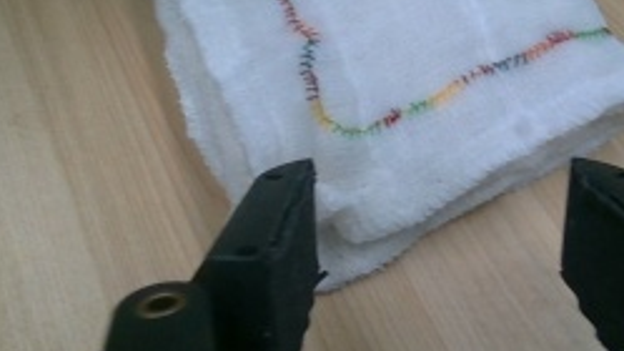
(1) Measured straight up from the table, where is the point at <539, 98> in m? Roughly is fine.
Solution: 0.03 meters.
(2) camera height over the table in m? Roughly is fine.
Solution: 0.16 meters.
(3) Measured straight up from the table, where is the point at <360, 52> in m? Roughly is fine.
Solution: 0.03 meters.
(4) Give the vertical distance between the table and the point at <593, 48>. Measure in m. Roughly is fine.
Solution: 0.03 meters.
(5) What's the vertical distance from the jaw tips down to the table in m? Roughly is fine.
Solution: 0.06 meters.
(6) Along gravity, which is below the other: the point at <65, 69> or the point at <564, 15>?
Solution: The point at <65, 69>.
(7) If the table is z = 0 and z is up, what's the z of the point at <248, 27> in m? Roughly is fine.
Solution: 0.03 meters.
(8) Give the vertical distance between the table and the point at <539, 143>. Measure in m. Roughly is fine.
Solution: 0.02 meters.
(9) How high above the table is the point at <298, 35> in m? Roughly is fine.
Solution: 0.03 meters.
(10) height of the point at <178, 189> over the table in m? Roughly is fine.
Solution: 0.00 meters.
